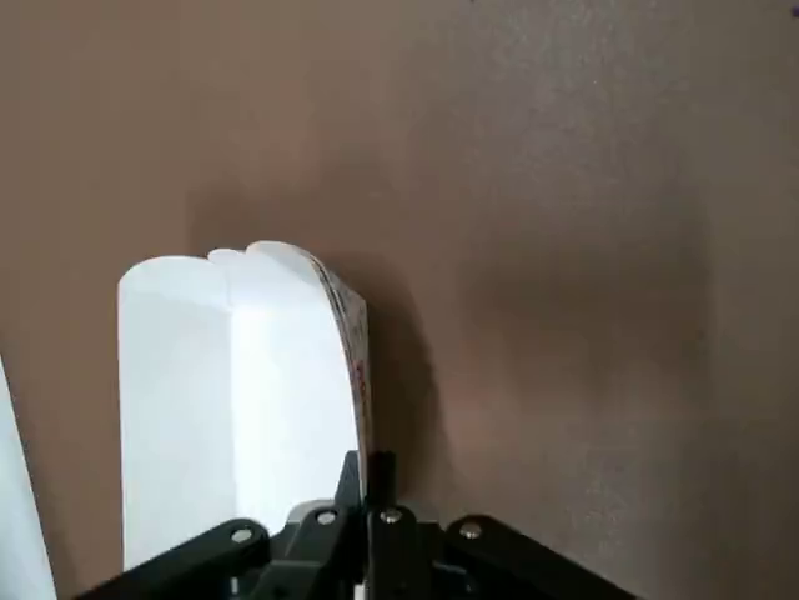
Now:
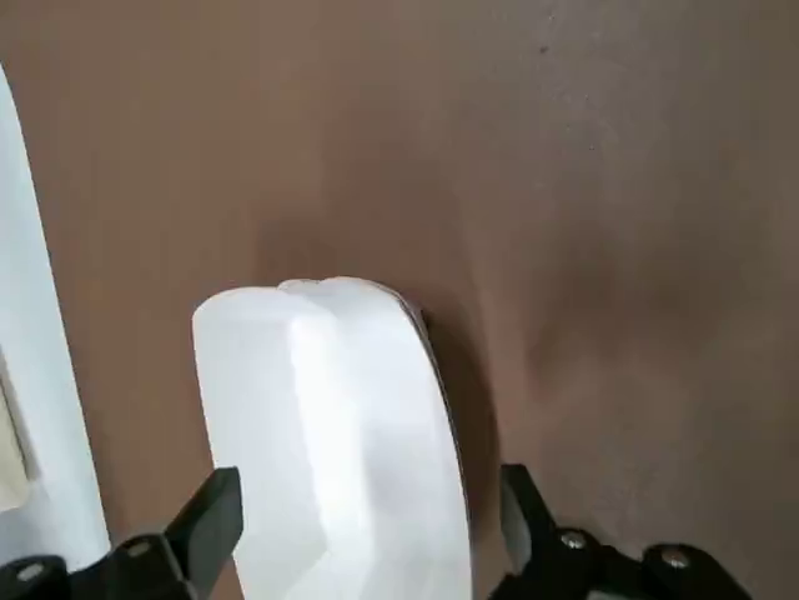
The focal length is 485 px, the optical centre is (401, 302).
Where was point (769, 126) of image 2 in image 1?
[720, 82]
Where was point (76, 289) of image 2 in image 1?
[2, 272]
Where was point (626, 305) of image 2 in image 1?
[566, 287]
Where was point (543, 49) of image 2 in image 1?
out of view
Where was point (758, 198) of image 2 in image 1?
[708, 164]
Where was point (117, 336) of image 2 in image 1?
[45, 323]
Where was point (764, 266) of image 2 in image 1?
[715, 242]
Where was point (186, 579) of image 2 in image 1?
on the gripper
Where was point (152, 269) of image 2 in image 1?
[78, 250]
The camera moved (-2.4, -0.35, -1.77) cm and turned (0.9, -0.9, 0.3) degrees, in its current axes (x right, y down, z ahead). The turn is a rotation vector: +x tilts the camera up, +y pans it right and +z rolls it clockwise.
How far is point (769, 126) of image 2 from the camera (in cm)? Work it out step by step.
In image 1: (720, 82)
Lens distortion: small
Corrected for the turn = (720, 82) rotated by (-0.9, 0.9, -0.3) degrees = (728, 87)
Shift in x = 728 - 769 = -41 px
Pixels from centre = 728 - 401 = 327 px
Depth = (focal length · move right - pixels from centre · move ahead) / shift = (485 · (-2.4) - 327 · (-1.77)) / (-41) = (-1164 - (-578.79)) / (-41) = -585.21 / (-41) = 14.3 cm
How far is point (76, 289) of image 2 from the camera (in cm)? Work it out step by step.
In image 1: (2, 272)
Lens distortion: small
Corrected for the turn = (2, 272) rotated by (-0.9, 0.9, -0.3) degrees = (15, 282)
Shift in x = 15 - 76 = -61 px
Pixels from centre = 15 - 401 = -386 px
Depth = (focal length · move right - pixels from centre · move ahead) / shift = (485 · (-2.4) - (-386) · (-1.77)) / (-61) = (-1164 - 683.22) / (-61) = -1847.22 / (-61) = 30.3 cm
